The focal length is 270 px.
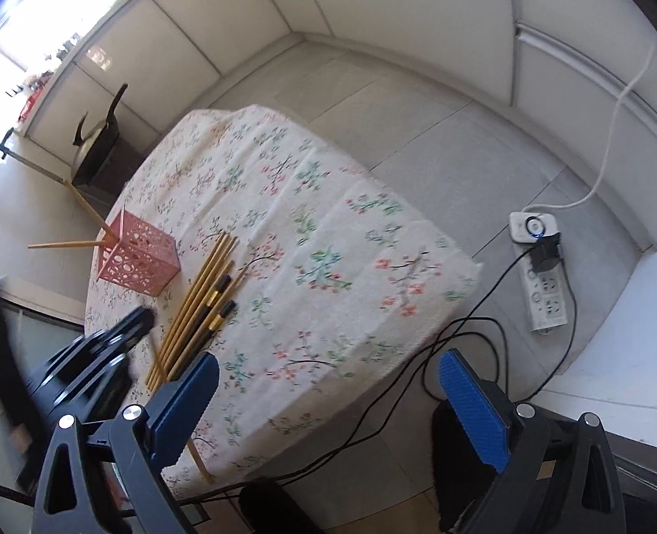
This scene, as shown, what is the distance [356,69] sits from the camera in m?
0.763

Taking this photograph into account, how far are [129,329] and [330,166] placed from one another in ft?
0.818

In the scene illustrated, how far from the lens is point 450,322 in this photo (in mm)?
424

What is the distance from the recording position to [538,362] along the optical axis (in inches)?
13.36

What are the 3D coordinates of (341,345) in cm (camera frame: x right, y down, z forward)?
(1.1, 6.3, 21.5)

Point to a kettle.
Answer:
(96,142)

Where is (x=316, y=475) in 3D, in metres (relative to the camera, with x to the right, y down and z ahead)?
(-0.022, 0.395, 0.409)

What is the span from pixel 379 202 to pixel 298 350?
15.3cm

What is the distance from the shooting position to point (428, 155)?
0.547 meters

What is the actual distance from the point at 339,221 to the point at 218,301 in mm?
156

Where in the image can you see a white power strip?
[545,298]

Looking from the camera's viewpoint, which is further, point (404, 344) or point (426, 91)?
point (426, 91)

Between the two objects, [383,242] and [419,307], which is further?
[383,242]

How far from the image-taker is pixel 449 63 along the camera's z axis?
477 millimetres

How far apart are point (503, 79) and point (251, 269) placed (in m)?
0.593

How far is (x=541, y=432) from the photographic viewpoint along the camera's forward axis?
0.048m

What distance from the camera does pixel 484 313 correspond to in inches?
16.01

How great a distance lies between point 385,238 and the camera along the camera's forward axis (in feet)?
0.765

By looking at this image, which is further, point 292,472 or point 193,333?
point 292,472
